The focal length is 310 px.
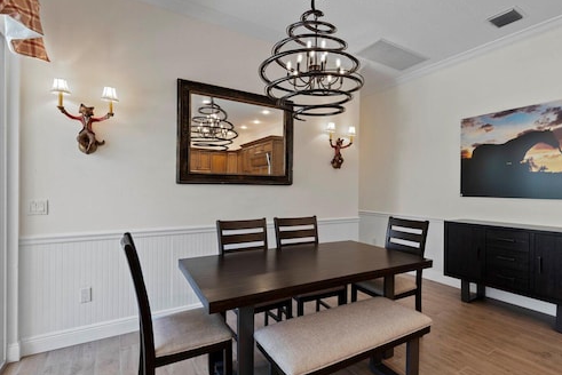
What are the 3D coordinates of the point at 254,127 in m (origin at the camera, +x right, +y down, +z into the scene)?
(-0.28, -0.67, 3.49)

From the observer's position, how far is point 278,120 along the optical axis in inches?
144

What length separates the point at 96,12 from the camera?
9.09 feet

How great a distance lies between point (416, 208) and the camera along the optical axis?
4.29 meters

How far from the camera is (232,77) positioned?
3372 mm

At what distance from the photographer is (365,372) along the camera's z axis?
6.94ft

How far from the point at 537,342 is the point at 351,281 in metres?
1.93

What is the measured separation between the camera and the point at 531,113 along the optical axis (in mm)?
3001

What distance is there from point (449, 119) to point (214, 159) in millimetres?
3002

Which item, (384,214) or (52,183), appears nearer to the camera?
(52,183)

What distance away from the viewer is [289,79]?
1.92 m

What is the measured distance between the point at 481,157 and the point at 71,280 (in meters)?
4.28

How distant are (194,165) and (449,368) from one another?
2.75 meters

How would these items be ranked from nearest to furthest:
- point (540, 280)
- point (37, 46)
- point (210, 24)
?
point (37, 46), point (540, 280), point (210, 24)

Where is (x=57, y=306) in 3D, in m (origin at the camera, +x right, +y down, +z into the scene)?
(-1.74, 0.94, 2.64)

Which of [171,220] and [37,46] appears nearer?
[37,46]

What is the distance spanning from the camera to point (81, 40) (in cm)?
271

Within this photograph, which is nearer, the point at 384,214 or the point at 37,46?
the point at 37,46

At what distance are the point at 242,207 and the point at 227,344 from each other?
5.92ft

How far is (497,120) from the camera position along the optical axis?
3.29m

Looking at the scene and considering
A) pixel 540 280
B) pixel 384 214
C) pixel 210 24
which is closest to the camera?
pixel 540 280

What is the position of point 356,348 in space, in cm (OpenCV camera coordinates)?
(39, 82, 156)

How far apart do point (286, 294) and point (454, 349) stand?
167cm
